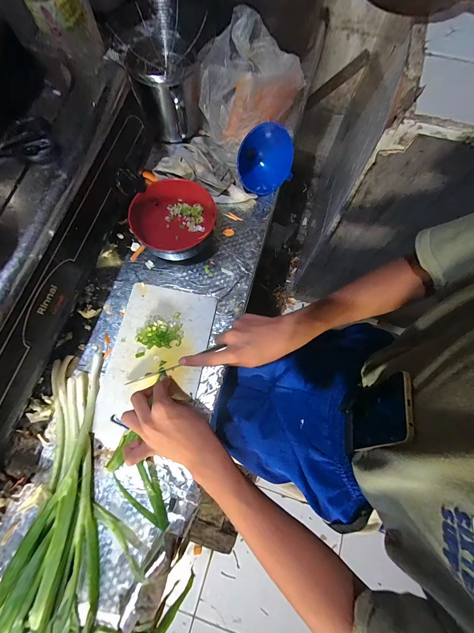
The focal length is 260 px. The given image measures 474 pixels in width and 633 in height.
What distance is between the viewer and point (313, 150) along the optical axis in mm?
1106

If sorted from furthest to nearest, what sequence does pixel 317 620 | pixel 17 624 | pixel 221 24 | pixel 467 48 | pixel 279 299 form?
pixel 279 299, pixel 221 24, pixel 467 48, pixel 17 624, pixel 317 620

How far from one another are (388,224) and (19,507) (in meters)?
0.779

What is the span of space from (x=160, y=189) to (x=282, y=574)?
1.836ft

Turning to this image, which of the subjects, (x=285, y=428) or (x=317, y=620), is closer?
(x=317, y=620)

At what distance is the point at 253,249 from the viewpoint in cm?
49.0

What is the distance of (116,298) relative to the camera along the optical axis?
17.77 inches

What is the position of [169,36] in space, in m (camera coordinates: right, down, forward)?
(-0.124, -0.509, 0.471)

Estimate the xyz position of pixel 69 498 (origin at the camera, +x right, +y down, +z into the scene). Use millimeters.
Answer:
(-218, 237, 336)

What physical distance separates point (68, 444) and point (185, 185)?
1.475 feet

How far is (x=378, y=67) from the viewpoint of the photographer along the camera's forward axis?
31.76 inches

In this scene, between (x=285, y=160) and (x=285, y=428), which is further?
(x=285, y=160)

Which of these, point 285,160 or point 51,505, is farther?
point 285,160

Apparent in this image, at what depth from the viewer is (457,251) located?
278 mm

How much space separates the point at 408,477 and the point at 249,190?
1.621 ft

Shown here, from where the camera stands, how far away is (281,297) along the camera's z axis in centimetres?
110.1

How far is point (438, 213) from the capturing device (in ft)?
1.545

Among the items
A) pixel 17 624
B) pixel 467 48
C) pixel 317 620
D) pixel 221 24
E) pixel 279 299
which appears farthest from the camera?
pixel 279 299

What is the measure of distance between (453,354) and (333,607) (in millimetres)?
269

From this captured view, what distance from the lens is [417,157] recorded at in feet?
1.332

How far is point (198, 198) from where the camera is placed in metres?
0.472

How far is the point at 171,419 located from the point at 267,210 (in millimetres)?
417

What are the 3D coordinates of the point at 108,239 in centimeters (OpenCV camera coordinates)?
(-23.6, -14.0, 47.4)
